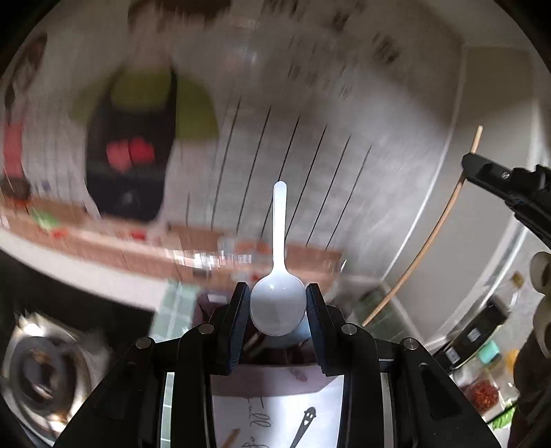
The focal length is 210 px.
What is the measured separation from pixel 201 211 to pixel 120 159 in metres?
0.154

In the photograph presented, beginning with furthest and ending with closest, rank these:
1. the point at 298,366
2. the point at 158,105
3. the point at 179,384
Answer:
the point at 158,105, the point at 298,366, the point at 179,384

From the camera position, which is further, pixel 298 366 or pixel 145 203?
pixel 145 203

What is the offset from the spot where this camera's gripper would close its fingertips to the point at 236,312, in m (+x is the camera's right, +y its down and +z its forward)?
(-0.018, 0.001, -0.040)

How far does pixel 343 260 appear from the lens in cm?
39.4

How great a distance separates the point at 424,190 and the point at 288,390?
0.420 meters

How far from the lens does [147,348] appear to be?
60mm

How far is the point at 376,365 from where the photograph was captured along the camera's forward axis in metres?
0.055

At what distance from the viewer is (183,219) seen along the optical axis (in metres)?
0.302

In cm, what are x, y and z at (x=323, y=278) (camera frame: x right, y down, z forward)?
(9.2, 8.9, 39.9)

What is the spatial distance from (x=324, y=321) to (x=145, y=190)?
0.986ft

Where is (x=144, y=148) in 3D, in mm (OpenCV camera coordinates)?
(-184, -118, 236)

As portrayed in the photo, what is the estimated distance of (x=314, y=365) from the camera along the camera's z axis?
17.6 centimetres

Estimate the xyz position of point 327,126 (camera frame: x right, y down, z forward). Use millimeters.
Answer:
(72, -148, 264)

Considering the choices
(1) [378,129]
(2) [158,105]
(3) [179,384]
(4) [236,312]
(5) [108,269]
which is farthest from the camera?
(5) [108,269]

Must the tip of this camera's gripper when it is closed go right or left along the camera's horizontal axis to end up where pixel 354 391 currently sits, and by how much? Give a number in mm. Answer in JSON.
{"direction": "right", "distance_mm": 23}

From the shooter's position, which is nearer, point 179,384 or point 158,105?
point 179,384

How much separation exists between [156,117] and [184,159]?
2.91 inches

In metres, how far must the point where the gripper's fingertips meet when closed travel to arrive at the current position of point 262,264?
0.237

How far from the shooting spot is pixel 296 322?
132 millimetres

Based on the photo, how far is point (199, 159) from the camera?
0.262m

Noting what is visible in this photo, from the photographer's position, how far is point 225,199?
29.8 centimetres

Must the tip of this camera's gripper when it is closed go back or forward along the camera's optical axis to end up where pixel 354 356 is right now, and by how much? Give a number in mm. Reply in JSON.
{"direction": "back", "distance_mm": 70}

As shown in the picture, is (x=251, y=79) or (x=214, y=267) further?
(x=214, y=267)

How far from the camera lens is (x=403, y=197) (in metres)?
0.344

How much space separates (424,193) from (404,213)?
65 mm

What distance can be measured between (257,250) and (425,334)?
362mm
